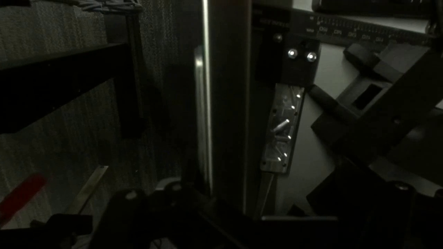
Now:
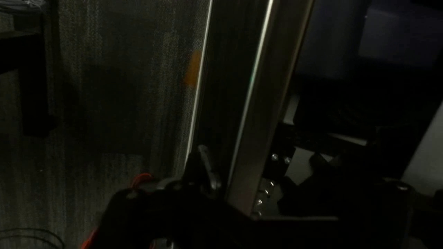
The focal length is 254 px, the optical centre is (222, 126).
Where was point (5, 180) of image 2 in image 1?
[109, 181]
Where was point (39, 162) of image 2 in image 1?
[134, 163]
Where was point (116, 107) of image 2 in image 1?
[195, 103]
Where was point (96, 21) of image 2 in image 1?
[171, 23]
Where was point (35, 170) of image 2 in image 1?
[132, 171]
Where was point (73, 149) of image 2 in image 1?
[161, 148]
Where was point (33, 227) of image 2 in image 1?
hidden
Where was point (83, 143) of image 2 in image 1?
[169, 142]
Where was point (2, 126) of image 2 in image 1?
[102, 133]
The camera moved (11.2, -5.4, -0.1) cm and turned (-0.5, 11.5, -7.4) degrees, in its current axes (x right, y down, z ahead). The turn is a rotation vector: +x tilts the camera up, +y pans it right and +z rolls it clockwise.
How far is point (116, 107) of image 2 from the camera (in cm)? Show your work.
In image 1: (195, 103)
Lens distortion: small
With the camera's turn undone = (195, 103) rotated by (0.5, -11.5, 7.4) degrees = (145, 93)
Disparity in x = 145 - 116 = 29 px
Pixels from centre = 145 - 222 = -77 px
Depth = (focal length * move right - pixels from centre * move ahead) / disparity = (254 * 11.2 - (-77) * (-0.1)) / 29 = (2844.8 - 7.7) / 29 = 2837.1 / 29 = 97.8 cm
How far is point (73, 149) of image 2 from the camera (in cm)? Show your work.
In image 1: (161, 148)
Lens distortion: small
With the camera's turn undone = (161, 148) rotated by (0.5, -11.5, 7.4) degrees = (101, 135)
Disparity in x = 101 - 73 = 28 px
Pixels from centre = 101 - 222 = -121 px
Depth = (focal length * move right - pixels from centre * move ahead) / disparity = (254 * 11.2 - (-121) * (-0.1)) / 28 = (2844.8 - 12.1) / 28 = 2832.7 / 28 = 101.2 cm
